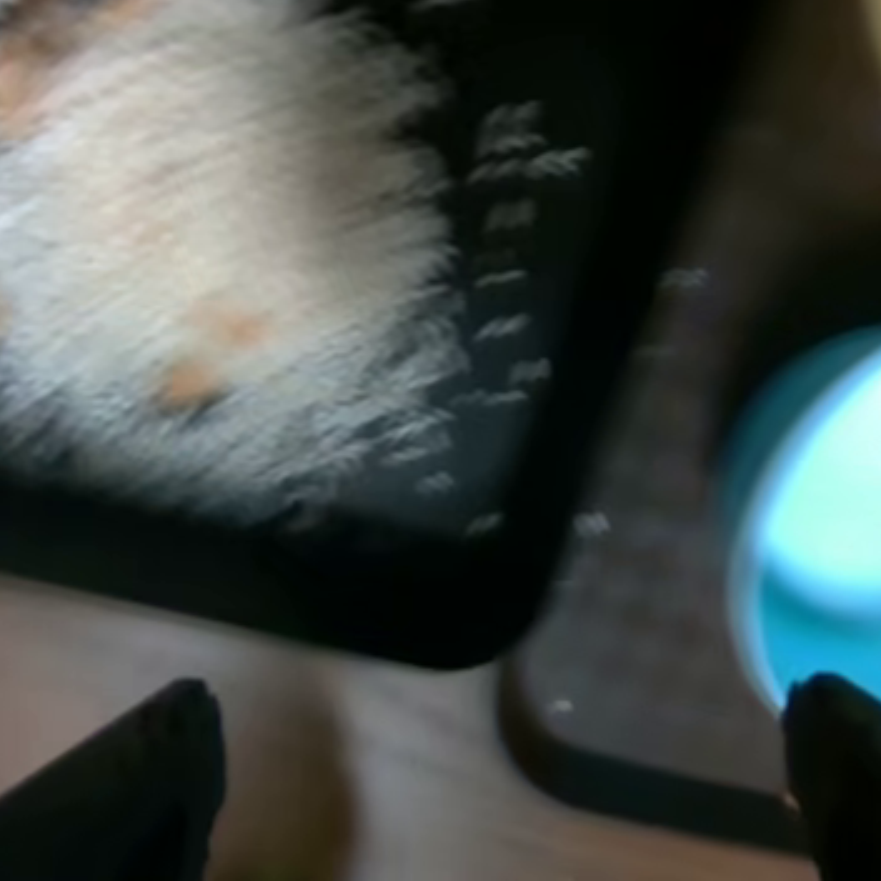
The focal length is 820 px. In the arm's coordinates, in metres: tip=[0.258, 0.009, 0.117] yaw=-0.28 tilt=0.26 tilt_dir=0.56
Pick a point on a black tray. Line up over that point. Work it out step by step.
Black tray: pixel (401, 576)
Where the gripper would land: (414, 435)
Error right in the image ≈ -0.004 m
Error up in the image ≈ -0.039 m
Image right, in the arm's axes = (cos(yaw), sin(yaw)) = (cos(-0.28), sin(-0.28)) = (0.961, -0.276)
Image up, in the arm's axes = (-sin(yaw), cos(yaw)) = (0.276, 0.961)
Move = error right × image right + error up × image up = -0.004 × (0.961, -0.276) + (-0.039) × (0.276, 0.961) = (-0.015, -0.036) m
Goal = tip + move = (0.258, 0.009) + (-0.015, -0.036) = (0.243, -0.027) m
Length of the move = √((-0.015)² + (-0.036)²) = 0.039 m
Lined up before the move (within 0.02 m)? 0.039 ≥ 0.02, so no
